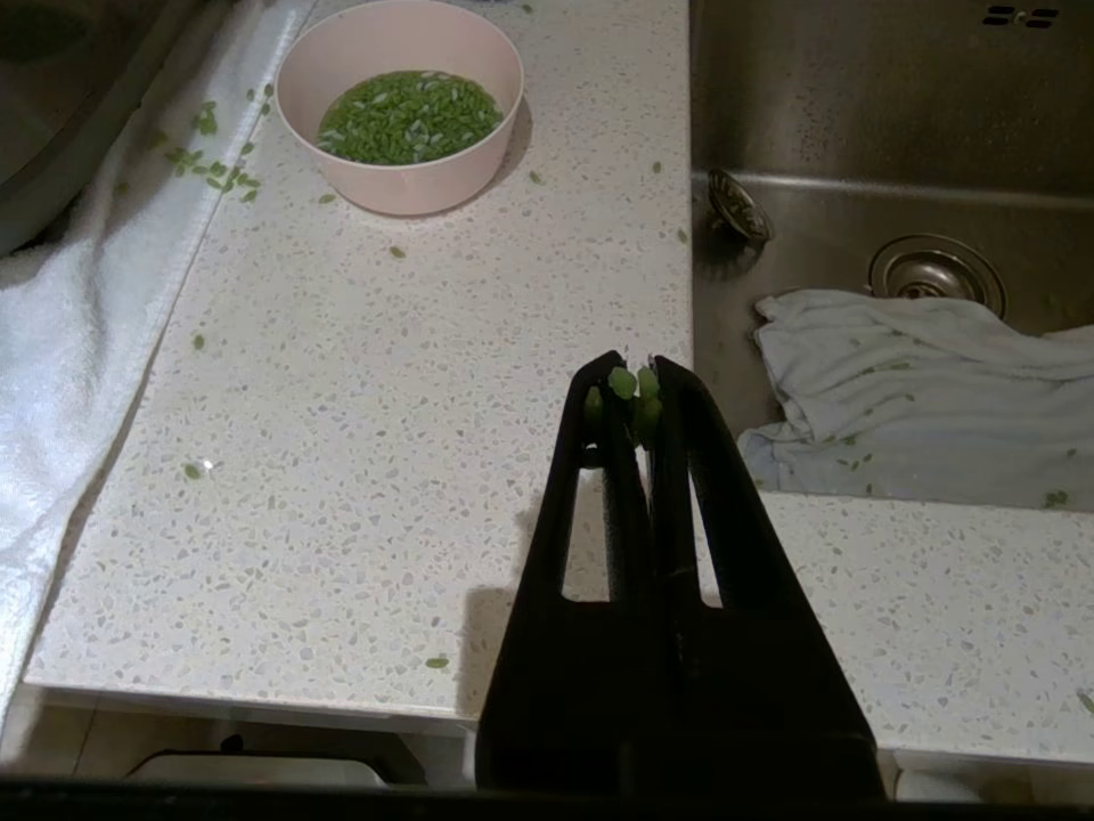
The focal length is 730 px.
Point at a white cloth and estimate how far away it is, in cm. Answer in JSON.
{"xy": [947, 408], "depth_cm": 57.2}
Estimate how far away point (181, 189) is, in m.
0.394
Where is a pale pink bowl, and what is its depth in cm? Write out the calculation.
Pixel: (396, 35)
Edges: (281, 64), (508, 140)
Apparent span = √((508 − 281)² + (140 − 64)²) = 239 px
Physical span ≈ 12.3 cm
Distance from the camera = focal length × physical span ÷ apparent span = 730 × 12.3 ÷ 239 = 37.6 cm
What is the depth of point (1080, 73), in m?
0.566
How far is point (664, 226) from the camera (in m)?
0.377
